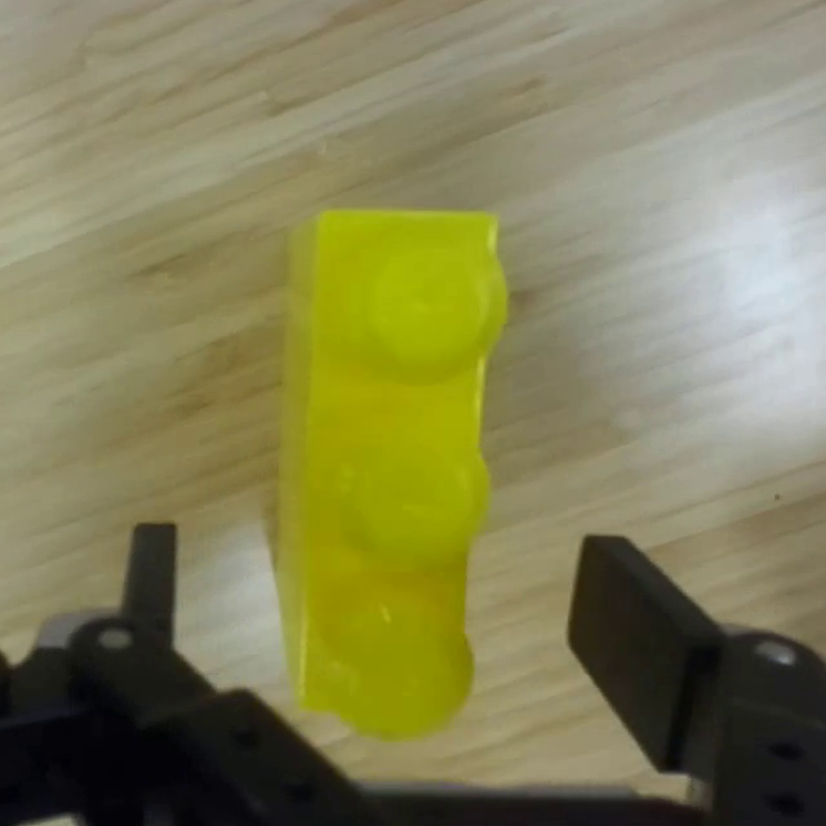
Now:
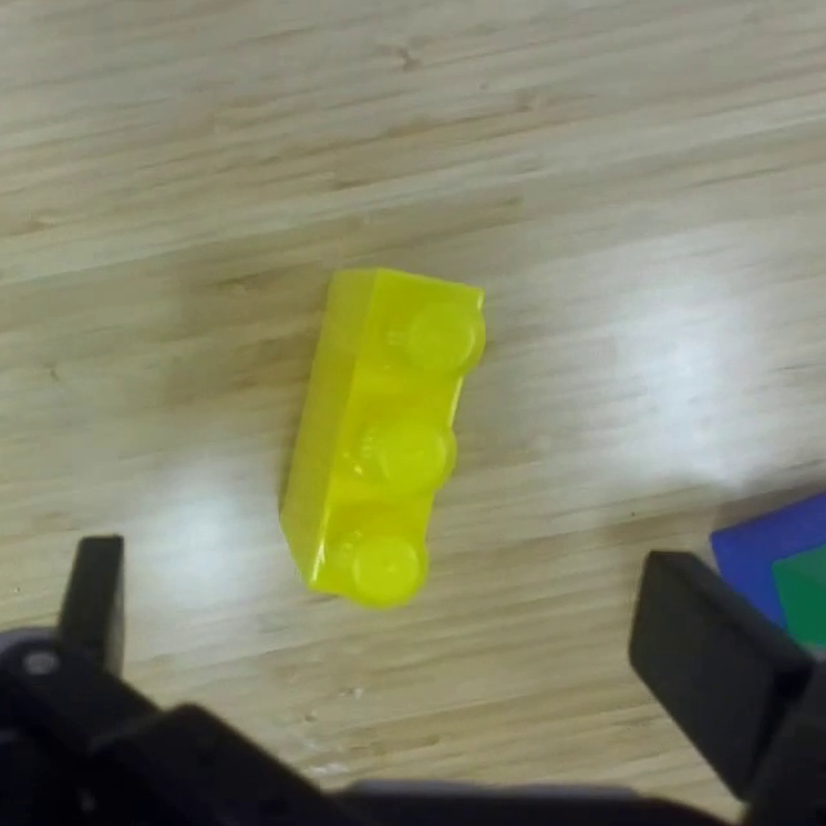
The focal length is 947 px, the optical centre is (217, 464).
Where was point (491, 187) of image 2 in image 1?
[495, 70]
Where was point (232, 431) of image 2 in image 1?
[190, 473]
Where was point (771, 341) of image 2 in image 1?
out of view
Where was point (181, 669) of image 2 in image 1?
hidden
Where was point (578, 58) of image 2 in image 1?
out of view
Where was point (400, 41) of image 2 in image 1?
out of view
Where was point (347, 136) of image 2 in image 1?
[275, 35]
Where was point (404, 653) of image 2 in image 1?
[480, 734]
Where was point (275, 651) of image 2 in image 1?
hidden
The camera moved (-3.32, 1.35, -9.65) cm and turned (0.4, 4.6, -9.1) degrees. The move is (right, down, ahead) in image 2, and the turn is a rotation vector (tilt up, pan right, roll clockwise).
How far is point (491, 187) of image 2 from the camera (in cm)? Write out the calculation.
Match in image 1: (495, 70)
Lens distortion: small
With the camera's turn undone = (495, 70) rotated by (-0.4, -4.6, 9.1) degrees = (470, 128)
Shift in y = 128 - 187 = -59 px
Pixels from centre = 128 - 464 = -336 px
Depth = (focal length * move down - pixels from centre * move ahead) / shift = (947 * 1.35 - (-336) * (-9.65)) / (-59) = (1278.45 - 3242.4) / (-59) = -1963.95 / (-59) = 33.3 cm
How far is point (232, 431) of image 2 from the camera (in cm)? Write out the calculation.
Match in image 1: (190, 473)
Lens distortion: small
With the camera's turn undone = (190, 473) rotated by (-0.4, -4.6, 9.1) degrees = (112, 469)
Shift in x = 112 - 232 = -120 px
Pixels from centre = 112 - 217 = -105 px
Depth = (focal length * move right - pixels from centre * move ahead) / shift = (947 * (-3.32) - (-105) * (-9.65)) / (-120) = (-3144.04 - 1013.25) / (-120) = -4157.29 / (-120) = 34.6 cm
